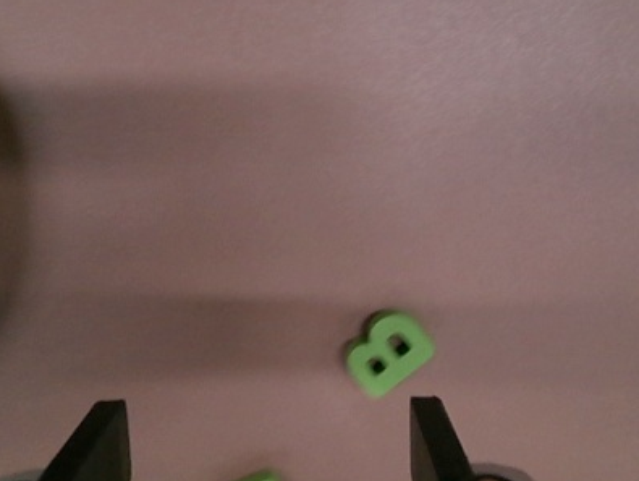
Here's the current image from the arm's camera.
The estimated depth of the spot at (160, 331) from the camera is 0.246 m.
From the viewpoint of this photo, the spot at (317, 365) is 0.252 m away.
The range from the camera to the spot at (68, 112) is 0.224 m.
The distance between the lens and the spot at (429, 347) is 0.244 m.
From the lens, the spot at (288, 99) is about 0.226 m away.
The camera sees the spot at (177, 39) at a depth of 0.219 m.
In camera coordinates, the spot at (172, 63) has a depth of 0.221 m.
